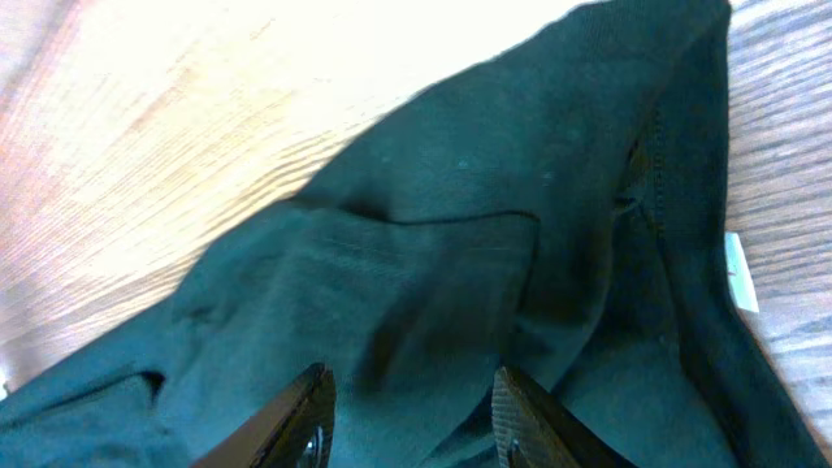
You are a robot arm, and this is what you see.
TCP to the black garment @ column 498, row 239, side/vertical/depth components, in centimetres? Answer in a sentence.
3.2 centimetres to the right, 0.4 centimetres up and 6.9 centimetres forward to get there.
